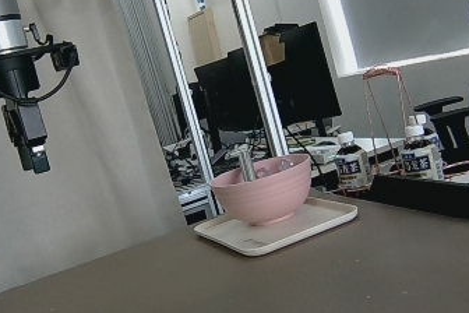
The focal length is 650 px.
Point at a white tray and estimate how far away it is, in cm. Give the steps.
Position in the image: (316, 215)
Edges: (213, 241), (356, 211)
Apparent size = √((356 - 213)² + (241 - 211)²) = 146 px
Actual size ≈ 25.4 cm
Depth = focal length × actual size / apparent size = 650 × 25.4 / 146 = 113.1 cm
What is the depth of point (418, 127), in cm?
113.2
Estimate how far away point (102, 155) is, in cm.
192.0
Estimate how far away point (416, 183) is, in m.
1.033
